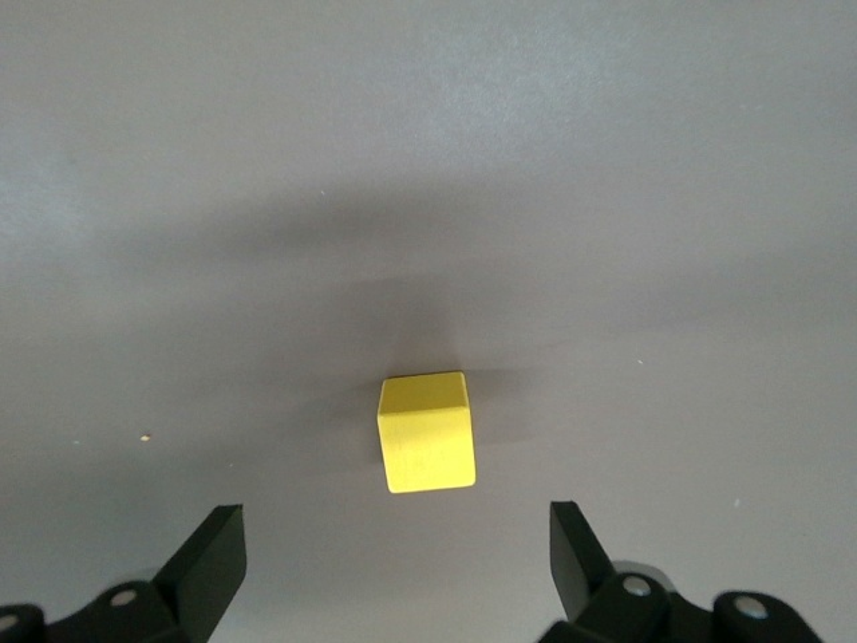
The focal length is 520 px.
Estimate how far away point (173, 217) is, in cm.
28.8
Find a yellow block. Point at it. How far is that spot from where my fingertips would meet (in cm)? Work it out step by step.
Where the fingertips would meet: at (397, 512), depth ≈ 16.4 cm
Yellow block: at (423, 409), depth ≈ 27.9 cm
Ahead = object depth - fingertip depth = 27.9 - 16.4 = 11.5 cm
Right of the fingertips ≈ 0.7 cm
Down from the fingertips ≈ -1.4 cm
Total distance = sqrt(ahead^2 + right^2 + down^2) = sqrt(11.5^2 + 0.7^2 + (-1.4)^2) = 11.6 cm
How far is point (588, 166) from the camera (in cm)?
27.8
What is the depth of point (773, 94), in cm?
26.6
